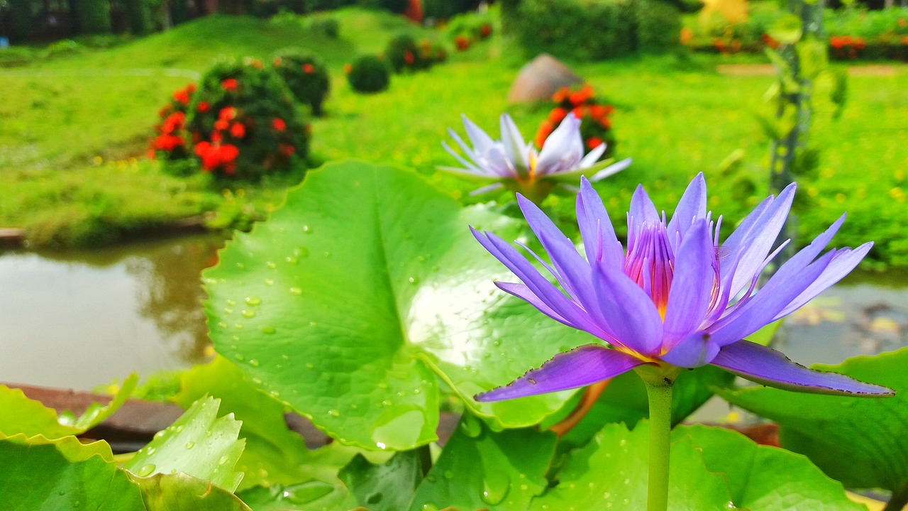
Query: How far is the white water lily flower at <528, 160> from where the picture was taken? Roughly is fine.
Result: About 18 inches from the camera.
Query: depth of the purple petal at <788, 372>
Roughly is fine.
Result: The depth is 8 inches.
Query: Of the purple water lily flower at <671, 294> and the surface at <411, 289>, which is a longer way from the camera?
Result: I think the surface at <411, 289>.
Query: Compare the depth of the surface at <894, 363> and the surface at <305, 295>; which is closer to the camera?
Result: the surface at <894, 363>
